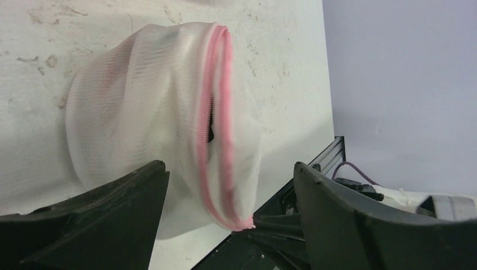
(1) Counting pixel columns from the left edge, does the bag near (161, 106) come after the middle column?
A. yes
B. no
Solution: B. no
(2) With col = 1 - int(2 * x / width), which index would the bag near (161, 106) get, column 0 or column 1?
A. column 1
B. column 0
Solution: A. column 1
